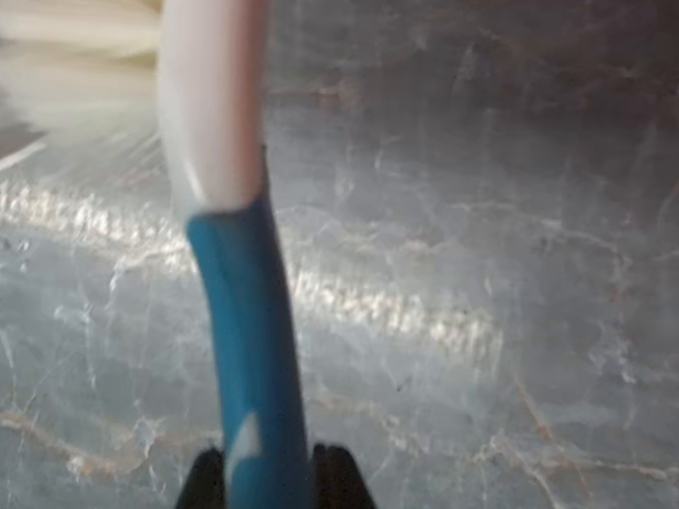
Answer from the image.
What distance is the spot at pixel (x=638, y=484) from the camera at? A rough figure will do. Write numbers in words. twenty centimetres
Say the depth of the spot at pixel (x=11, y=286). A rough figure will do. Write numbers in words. twenty centimetres
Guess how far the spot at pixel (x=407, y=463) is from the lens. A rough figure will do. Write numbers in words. twenty-one centimetres
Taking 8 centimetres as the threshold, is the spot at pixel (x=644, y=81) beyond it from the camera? yes
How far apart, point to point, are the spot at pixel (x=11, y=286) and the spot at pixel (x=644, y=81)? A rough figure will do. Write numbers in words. eighteen centimetres
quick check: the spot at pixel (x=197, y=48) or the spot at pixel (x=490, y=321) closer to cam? the spot at pixel (x=197, y=48)
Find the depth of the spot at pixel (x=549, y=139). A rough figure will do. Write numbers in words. seventeen centimetres
